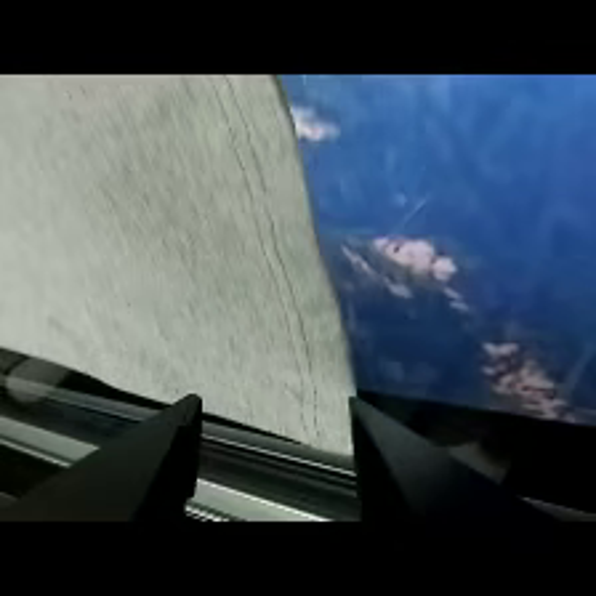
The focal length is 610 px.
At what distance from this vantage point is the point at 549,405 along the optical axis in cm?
20.2

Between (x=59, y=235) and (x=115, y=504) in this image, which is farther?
(x=59, y=235)

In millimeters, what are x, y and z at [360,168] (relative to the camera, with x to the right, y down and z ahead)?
(31, -50, 189)

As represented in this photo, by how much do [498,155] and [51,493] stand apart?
0.140 meters

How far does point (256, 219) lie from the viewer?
0.222 m

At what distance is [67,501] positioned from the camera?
0.128 meters

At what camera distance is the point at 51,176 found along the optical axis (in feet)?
0.885

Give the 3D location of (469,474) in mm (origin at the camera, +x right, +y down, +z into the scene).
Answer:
(48, 33, 138)

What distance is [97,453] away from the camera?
14.9 cm

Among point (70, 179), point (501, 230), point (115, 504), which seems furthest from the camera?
point (70, 179)

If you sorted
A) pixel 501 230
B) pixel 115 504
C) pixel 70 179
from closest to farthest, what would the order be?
pixel 115 504, pixel 501 230, pixel 70 179

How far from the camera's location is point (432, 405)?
0.752ft

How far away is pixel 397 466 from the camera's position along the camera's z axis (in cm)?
14.4

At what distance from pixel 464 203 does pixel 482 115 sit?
26 millimetres

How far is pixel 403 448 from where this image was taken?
153mm

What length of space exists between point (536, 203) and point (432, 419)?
9.6 cm

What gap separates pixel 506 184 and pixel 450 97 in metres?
0.028

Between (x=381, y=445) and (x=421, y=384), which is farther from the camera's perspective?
(x=421, y=384)

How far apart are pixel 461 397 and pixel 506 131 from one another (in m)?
0.097

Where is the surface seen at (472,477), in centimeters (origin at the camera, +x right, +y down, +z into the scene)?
(4.8, 3.3, 13.7)

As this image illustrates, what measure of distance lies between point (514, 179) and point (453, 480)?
0.085 metres

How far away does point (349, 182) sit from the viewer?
7.62 inches

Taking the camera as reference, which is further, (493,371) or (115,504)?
(493,371)
